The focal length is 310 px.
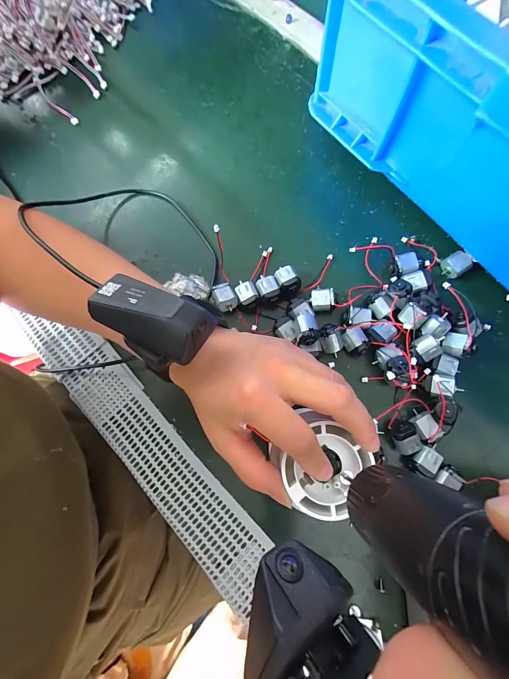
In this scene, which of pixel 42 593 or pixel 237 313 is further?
pixel 237 313

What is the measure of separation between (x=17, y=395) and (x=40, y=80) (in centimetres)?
38.0

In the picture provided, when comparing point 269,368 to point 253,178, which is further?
point 253,178

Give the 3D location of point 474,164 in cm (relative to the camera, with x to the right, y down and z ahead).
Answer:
(15.8, -12.6, 22.0)

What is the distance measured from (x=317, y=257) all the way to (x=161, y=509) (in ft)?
0.856

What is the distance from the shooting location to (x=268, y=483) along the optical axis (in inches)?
6.93

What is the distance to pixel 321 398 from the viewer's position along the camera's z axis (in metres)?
0.161

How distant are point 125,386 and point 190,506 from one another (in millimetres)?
118

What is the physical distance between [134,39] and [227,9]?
11.5cm

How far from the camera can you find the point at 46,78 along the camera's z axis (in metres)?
0.352

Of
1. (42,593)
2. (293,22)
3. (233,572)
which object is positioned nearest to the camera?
(42,593)

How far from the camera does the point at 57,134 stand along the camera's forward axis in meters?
0.343

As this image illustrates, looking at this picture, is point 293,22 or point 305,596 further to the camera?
point 293,22

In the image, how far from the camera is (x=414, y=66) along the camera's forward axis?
0.201 meters

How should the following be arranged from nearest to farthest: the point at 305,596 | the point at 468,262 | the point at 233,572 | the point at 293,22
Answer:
the point at 305,596
the point at 233,572
the point at 468,262
the point at 293,22

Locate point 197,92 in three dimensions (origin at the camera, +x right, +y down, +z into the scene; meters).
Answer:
(-0.063, -0.276, 0.340)

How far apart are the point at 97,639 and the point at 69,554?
0.208m

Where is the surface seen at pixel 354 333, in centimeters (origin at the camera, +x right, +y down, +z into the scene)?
(8.4, -0.5, 25.7)

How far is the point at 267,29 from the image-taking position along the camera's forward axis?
34.5 cm

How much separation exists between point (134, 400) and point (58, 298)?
0.341 ft

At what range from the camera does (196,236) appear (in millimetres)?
307

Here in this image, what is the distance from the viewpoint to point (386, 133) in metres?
0.258

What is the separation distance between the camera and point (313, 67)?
0.332m
